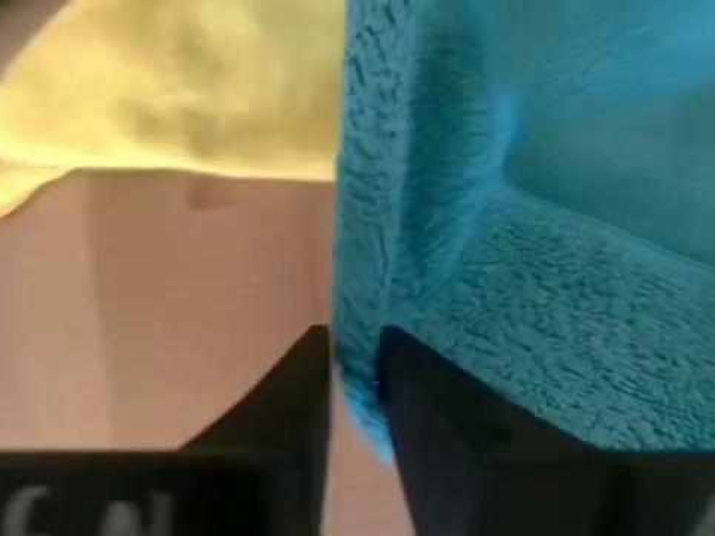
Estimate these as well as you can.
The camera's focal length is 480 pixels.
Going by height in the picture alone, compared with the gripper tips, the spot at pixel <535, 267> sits higher.
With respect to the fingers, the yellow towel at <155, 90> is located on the left.
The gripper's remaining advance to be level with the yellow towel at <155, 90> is 8.0 centimeters.
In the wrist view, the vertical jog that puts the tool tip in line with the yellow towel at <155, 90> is 5.5 centimeters up.
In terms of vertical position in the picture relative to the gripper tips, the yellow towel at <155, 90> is further up.
